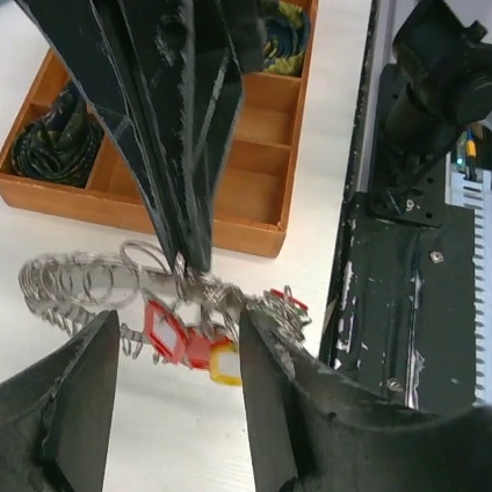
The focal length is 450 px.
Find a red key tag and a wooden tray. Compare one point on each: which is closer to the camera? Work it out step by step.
Red key tag: at (166, 331), depth ≈ 18.5 cm
Wooden tray: at (253, 197), depth ≈ 43.2 cm
Depths: 18.5 < 43.2
Closer: red key tag
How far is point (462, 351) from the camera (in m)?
0.37
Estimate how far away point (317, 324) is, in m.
0.39
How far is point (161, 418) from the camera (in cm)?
35.5
